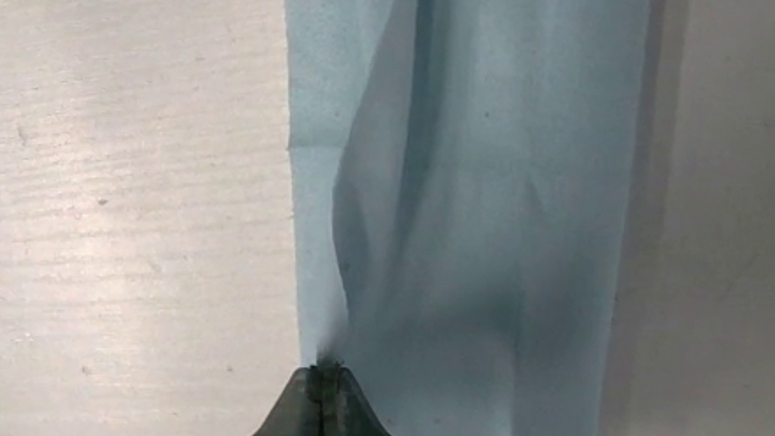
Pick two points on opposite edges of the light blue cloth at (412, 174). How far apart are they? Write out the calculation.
Real size ≈ 6.3 cm
Opposite edges: (294, 174), (630, 174)
Apparent size = 630 − 294 = 336 px
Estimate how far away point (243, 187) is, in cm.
16.0
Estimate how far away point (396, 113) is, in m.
0.140
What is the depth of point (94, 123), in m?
0.167
